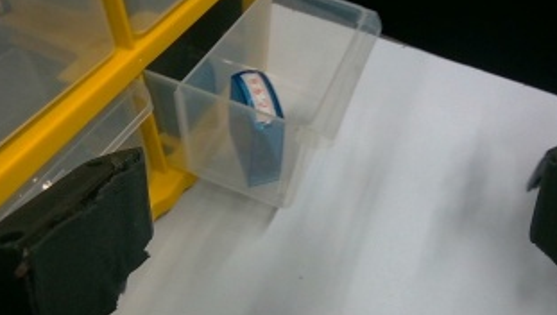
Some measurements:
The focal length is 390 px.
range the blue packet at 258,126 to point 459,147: 8.1 inches
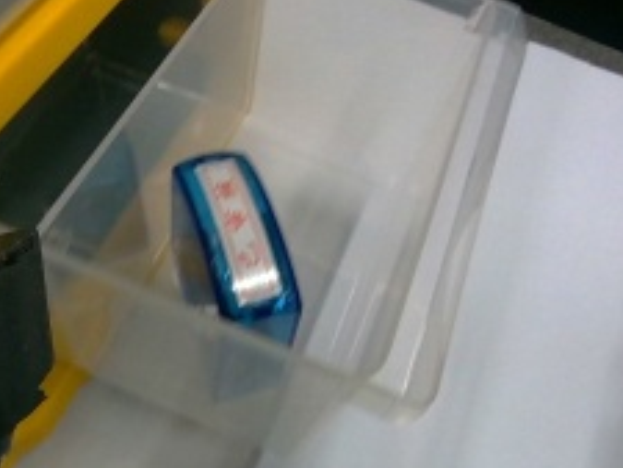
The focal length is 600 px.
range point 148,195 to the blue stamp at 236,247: 1.3 inches
